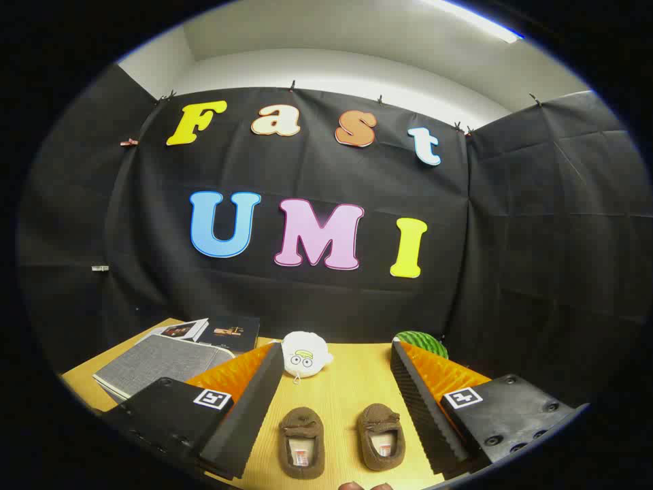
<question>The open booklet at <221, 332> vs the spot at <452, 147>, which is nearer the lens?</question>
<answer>open booklet at <221, 332></answer>
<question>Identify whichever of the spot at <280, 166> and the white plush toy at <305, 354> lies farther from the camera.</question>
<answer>spot at <280, 166></answer>
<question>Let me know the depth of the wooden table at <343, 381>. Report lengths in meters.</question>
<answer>0.527</answer>
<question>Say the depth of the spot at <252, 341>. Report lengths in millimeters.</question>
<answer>548</answer>
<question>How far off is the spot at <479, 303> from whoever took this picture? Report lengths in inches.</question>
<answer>34.5</answer>
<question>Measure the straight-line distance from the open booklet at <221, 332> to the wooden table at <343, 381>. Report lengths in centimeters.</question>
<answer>39.5</answer>
